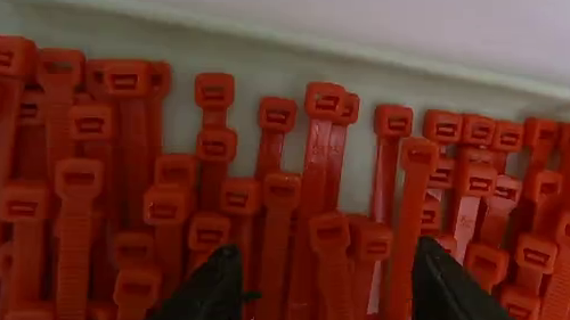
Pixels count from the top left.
The tray at (294,57), left or right of the fingertips, and how much (mm)?
Left: 9 millimeters.
gripper pushed 50 millimeters where it points... still short of the tray at (294,57)?
Nope.
